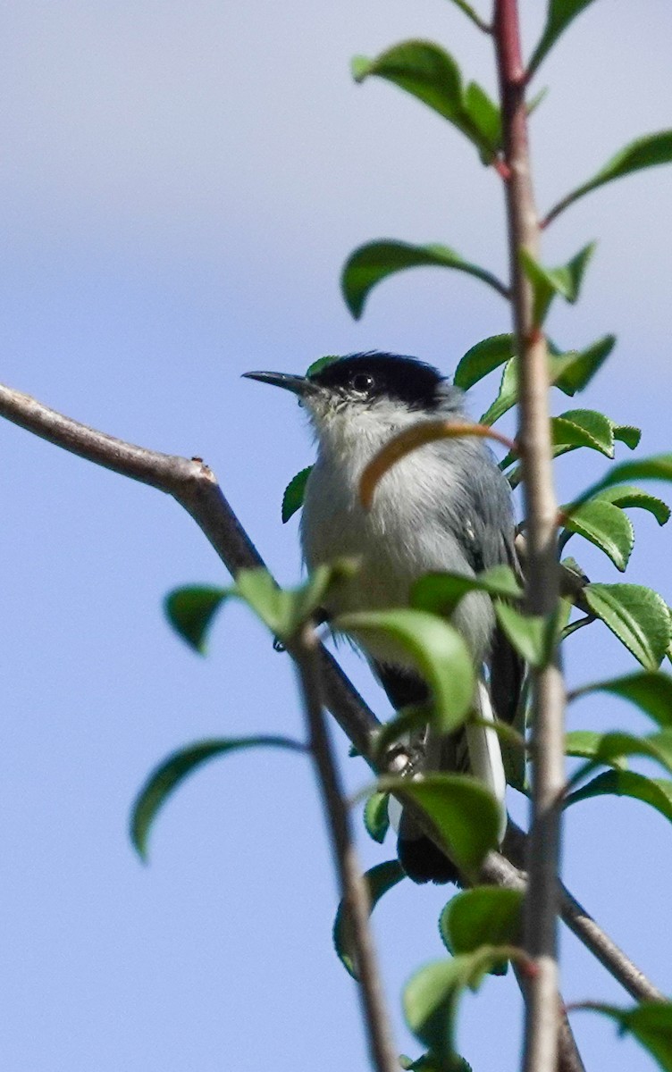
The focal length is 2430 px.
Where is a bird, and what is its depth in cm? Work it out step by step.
Position in the image: (407, 548)
Edges: (365, 355), (458, 878)
Span in pixels = √((458 - 365)² + (878 - 355)²) = 531 px
True span ≈ 9.2 cm
Depth = focal length · true span / span in pixels = 2430 · 9.2 / 531 = 42.1 cm
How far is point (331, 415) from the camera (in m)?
0.443
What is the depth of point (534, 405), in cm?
21.1
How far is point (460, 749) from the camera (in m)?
0.410
